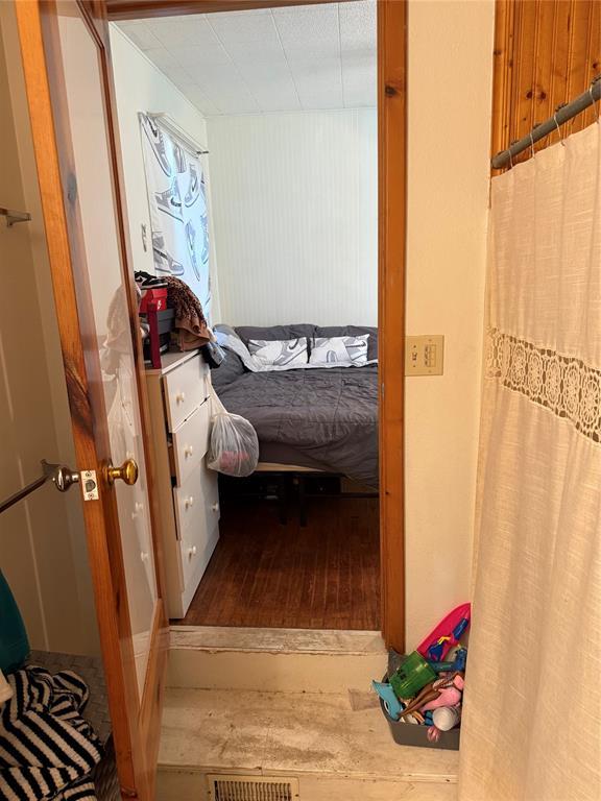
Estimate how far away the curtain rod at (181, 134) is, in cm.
356.8
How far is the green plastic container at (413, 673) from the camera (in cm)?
161.3
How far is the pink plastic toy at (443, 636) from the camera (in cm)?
170.3
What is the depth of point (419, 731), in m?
1.56
